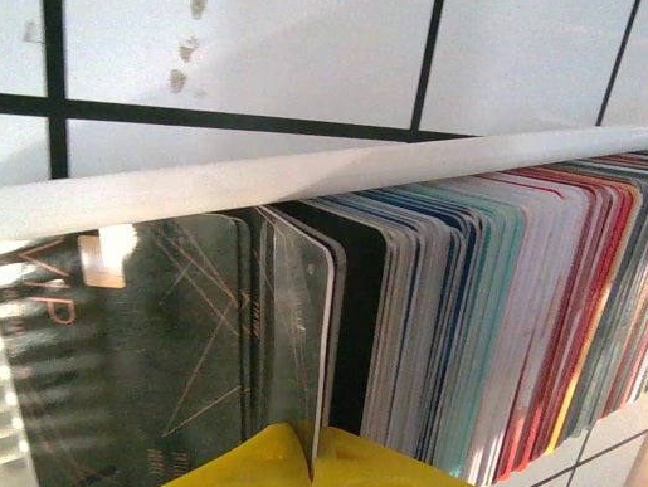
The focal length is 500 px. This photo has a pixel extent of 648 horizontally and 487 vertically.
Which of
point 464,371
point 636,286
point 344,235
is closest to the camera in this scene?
point 344,235

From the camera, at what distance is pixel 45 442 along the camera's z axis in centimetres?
11.3

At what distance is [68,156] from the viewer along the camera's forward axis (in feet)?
0.346

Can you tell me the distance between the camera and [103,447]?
11.4 cm

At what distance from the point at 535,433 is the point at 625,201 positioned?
0.224ft

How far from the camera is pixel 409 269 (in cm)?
9.1

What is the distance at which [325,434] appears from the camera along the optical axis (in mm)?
82

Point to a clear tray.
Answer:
(273, 180)

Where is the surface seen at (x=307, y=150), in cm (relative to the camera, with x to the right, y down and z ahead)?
(-0.5, -2.5, 13.8)

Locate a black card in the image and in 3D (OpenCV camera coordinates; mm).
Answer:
(122, 342), at (-44, 22, 104)

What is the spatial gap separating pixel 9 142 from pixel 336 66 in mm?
81

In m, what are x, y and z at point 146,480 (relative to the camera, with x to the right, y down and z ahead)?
(-0.044, 0.058, 0.117)

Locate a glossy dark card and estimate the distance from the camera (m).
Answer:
(296, 331), 0.084 m

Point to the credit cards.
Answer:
(500, 305)

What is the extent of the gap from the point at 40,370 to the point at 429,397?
87 mm

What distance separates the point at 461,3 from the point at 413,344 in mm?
107

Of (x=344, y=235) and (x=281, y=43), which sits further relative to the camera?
(x=281, y=43)

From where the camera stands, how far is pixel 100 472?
0.117 meters

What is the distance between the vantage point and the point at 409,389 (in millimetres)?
103

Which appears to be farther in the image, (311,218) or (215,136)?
(215,136)

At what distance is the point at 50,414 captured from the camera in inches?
4.34
